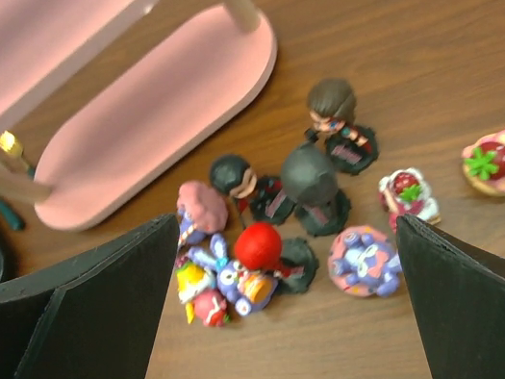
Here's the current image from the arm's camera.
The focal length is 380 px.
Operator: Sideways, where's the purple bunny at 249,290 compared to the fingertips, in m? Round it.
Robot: Maybe 0.03 meters left.
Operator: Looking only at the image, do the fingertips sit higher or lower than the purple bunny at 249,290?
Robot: The fingertips are higher in the image.
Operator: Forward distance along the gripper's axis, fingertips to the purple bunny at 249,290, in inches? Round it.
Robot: About 2 inches.
